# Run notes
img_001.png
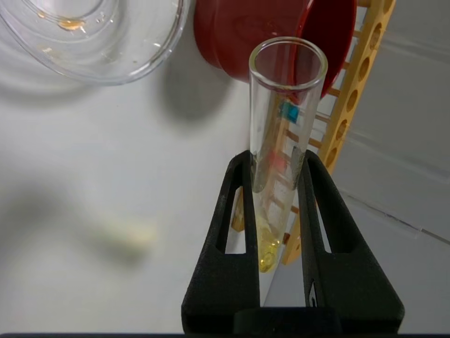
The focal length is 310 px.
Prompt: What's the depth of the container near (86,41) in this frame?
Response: 6.8 inches

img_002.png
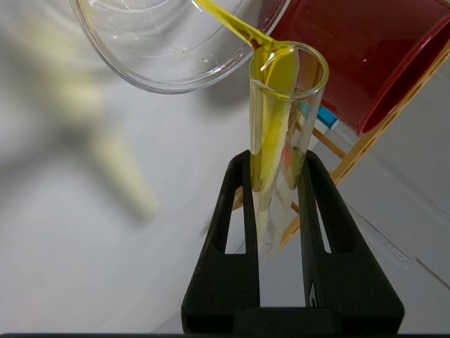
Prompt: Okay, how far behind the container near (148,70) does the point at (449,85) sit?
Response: 9.4 inches

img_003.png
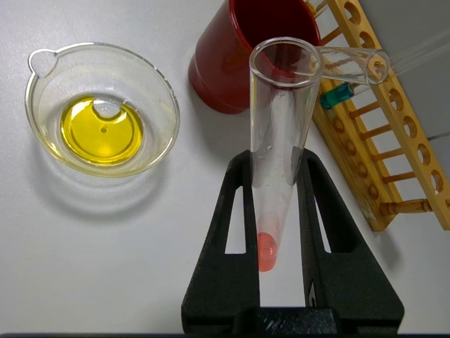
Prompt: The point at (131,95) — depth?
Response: 9.7 inches

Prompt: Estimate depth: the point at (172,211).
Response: 9.5 inches

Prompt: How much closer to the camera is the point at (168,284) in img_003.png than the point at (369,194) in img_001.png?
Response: 10.0 inches

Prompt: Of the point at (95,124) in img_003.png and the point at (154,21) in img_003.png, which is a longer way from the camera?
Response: the point at (154,21) in img_003.png

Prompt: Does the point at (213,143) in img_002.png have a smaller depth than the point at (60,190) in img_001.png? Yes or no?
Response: no

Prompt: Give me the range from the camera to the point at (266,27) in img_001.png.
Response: 6.9 inches

